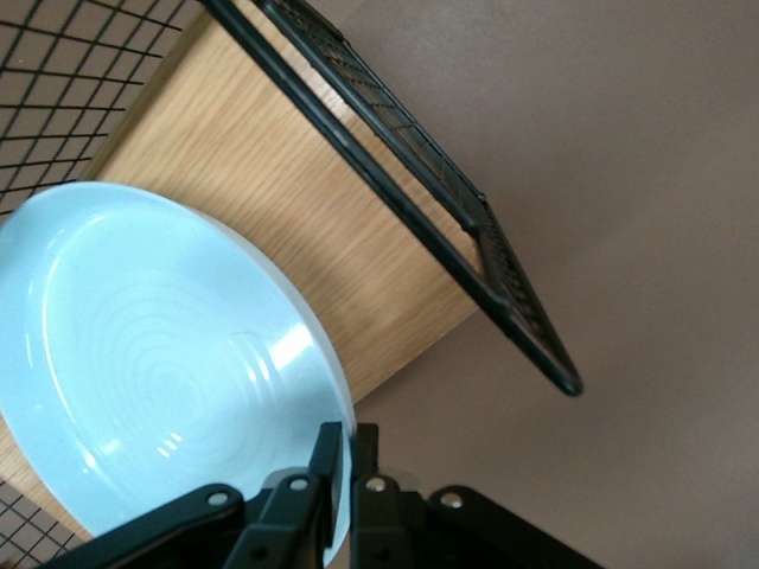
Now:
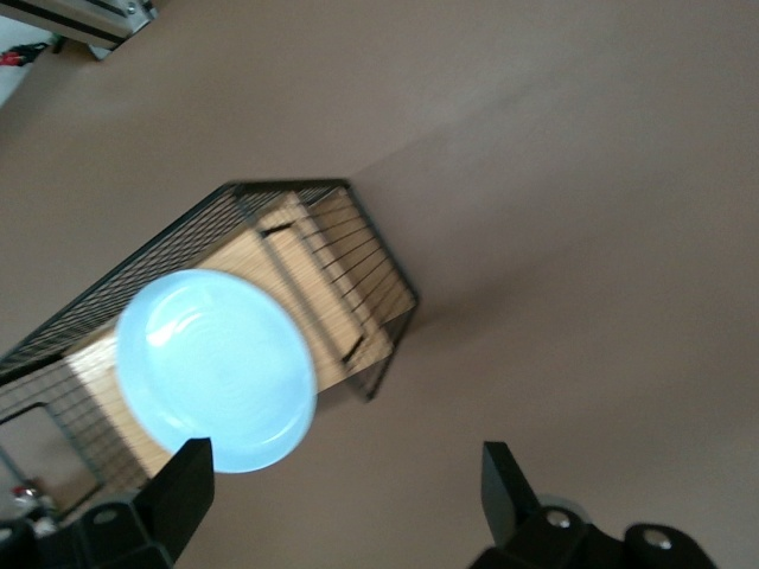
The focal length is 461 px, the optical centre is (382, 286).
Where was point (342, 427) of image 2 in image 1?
[398, 419]
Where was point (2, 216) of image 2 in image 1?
out of view
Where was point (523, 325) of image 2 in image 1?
[655, 212]
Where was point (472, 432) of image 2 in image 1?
[591, 389]
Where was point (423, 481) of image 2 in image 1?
[528, 470]
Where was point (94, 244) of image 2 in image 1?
out of view
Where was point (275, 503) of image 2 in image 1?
hidden
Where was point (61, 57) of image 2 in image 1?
out of view
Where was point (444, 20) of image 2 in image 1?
out of view
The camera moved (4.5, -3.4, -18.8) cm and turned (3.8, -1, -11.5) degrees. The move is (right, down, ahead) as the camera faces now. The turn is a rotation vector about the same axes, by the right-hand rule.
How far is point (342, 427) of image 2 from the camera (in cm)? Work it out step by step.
Same point in image 1: (398, 419)
Lens distortion: small
Without the rotation = (398, 419) rotated by (-3.8, 1, 11.5) degrees = (376, 454)
Disparity in x = 376 - 342 = 34 px
Pixels from centre = 376 - 382 = -6 px
Depth = (focal length × move right - pixels from centre × move ahead) / disparity = (461 × 4.5 - (-6) × (-18.8)) / 34 = (2074.5 - 112.8) / 34 = 1961.7 / 34 = 57.7 cm
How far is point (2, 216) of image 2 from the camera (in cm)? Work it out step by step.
Same point in image 1: out of view, so can't triangulate
Estimated depth ≈ 60.6 cm
